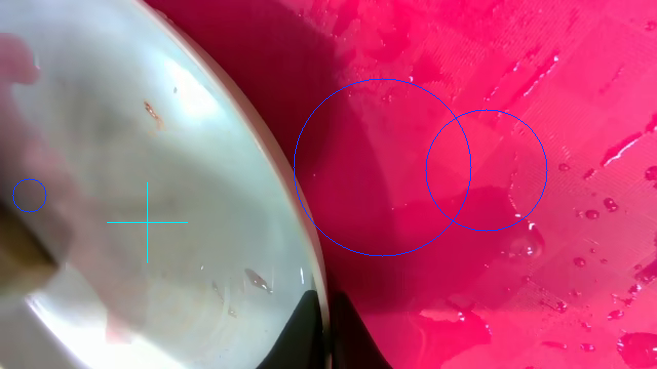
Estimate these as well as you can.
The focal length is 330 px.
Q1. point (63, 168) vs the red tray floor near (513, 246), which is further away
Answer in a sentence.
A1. Of the pair point (63, 168) and the red tray floor near (513, 246), the one farther out is point (63, 168).

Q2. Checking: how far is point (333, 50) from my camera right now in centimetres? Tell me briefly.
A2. Point (333, 50) has a depth from the camera of 7.4cm.

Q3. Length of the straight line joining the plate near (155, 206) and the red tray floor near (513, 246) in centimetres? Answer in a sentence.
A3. Going straight from the plate near (155, 206) to the red tray floor near (513, 246) covers 10.1cm.

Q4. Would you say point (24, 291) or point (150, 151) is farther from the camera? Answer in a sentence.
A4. Of the pair point (24, 291) and point (150, 151), the one farther out is point (24, 291).

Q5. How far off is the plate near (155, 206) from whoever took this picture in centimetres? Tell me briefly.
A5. The plate near (155, 206) appears at a camera distance of 10.4cm.

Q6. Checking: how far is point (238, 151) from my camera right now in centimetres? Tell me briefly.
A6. Point (238, 151) sits 8.6cm from the camera.

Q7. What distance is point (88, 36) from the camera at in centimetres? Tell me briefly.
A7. Looking through the camera, point (88, 36) is about 8.8cm away.

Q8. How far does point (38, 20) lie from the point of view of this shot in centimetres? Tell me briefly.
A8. Point (38, 20) appears at a camera distance of 9.2cm.

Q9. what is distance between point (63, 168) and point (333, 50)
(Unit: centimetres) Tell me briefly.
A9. Point (63, 168) and point (333, 50) are 10.3cm apart.

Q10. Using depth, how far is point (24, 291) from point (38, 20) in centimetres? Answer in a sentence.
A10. The vector from point (24, 291) to point (38, 20) has a length of 11.1cm.

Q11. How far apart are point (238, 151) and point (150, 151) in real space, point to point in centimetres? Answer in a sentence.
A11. In the real scene, point (238, 151) and point (150, 151) are separated by 3.0cm, point to point.

